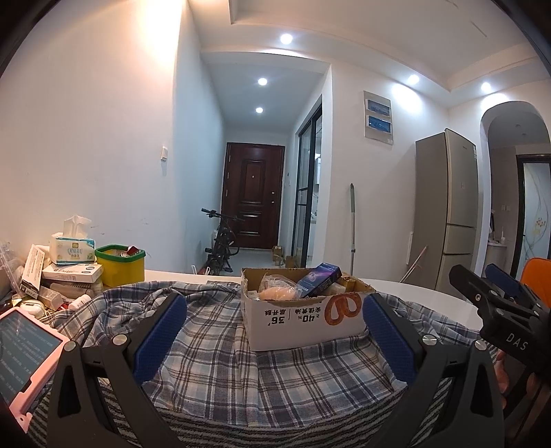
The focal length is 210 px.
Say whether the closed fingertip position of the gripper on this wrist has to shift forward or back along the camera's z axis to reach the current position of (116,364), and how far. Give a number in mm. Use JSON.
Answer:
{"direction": "back", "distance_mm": 83}

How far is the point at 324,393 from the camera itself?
207mm

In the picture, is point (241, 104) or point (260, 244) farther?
point (260, 244)

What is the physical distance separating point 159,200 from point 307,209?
188.6 cm

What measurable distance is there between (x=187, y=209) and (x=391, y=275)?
212.2cm

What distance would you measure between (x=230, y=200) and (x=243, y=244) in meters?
0.942

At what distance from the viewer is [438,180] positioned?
1.408 metres

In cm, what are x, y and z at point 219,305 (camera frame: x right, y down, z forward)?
(-12.1, 15.9, 43.1)

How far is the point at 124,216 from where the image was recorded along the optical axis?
34.50 inches

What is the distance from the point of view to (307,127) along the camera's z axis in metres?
2.832

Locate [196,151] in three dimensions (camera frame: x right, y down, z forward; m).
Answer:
(-0.853, -0.875, 2.053)

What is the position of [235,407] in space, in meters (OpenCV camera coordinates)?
(-0.045, 0.197, 0.176)

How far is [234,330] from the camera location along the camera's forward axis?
34.6cm

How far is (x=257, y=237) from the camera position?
440.6cm

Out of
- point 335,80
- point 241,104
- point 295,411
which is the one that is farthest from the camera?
point 241,104

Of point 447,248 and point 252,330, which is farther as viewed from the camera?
point 447,248

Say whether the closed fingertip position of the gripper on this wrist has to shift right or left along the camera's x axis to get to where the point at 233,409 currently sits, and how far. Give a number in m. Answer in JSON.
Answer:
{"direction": "left", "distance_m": 0.047}

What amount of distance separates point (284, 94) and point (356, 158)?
60.89 inches

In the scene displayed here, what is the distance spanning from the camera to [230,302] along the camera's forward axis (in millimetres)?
457

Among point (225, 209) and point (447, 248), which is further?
point (225, 209)

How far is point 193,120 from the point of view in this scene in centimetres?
175.6

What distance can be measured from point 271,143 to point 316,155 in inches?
75.87

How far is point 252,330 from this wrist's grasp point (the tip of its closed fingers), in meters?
0.189

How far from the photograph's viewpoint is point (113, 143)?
67.9 centimetres

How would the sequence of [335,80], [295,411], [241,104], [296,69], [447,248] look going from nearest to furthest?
[295,411]
[447,248]
[335,80]
[296,69]
[241,104]

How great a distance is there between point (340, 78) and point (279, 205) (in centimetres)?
302.0

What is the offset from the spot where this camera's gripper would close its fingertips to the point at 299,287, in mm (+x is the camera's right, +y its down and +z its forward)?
(41, 56, 214)
